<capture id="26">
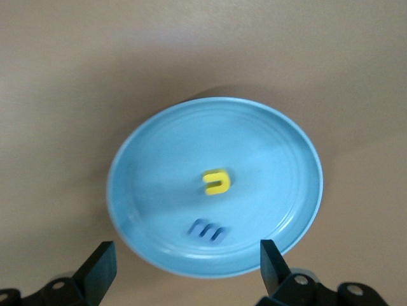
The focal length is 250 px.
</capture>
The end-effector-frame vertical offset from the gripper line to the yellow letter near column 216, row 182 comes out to 0.023 metres up.
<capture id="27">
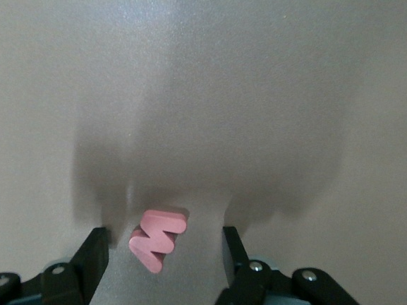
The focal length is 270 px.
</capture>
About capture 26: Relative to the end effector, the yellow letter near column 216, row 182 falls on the right.
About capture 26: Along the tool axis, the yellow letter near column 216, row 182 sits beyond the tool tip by 0.080 metres.
